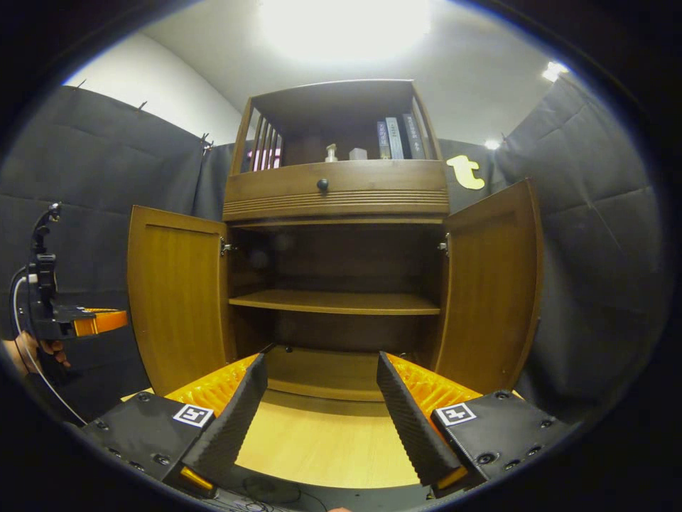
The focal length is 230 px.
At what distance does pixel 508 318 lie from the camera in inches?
8.65

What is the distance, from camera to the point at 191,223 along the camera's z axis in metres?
0.419

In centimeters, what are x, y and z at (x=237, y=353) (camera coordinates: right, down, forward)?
(-30.6, 33.5, 58.0)

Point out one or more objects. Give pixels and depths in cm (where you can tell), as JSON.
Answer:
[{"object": "wooden shoe cabinet", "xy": [334, 188], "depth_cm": 49.7}, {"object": "light wooden floor", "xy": [320, 449]}, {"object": "small bottle", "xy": [331, 153], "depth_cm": 76.5}, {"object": "bare shelf", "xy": [334, 302]}]

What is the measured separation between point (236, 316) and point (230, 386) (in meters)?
0.575

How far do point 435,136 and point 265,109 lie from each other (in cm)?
63.8

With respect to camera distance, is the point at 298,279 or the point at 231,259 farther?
the point at 298,279

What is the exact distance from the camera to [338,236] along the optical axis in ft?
2.917

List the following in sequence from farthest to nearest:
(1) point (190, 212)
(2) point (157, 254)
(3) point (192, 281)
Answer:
(1) point (190, 212)
(3) point (192, 281)
(2) point (157, 254)

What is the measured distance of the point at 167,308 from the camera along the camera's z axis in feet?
1.137

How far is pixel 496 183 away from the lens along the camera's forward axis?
1.060m

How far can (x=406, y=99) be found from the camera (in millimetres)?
614

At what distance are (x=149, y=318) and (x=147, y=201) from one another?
91.3 cm

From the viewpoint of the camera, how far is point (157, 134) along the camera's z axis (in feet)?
2.556

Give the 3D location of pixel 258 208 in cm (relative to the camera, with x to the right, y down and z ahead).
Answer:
(-19.6, -13.1, 51.5)

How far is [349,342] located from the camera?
2.870 feet

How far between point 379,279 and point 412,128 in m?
0.623

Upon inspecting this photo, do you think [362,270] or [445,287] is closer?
[445,287]
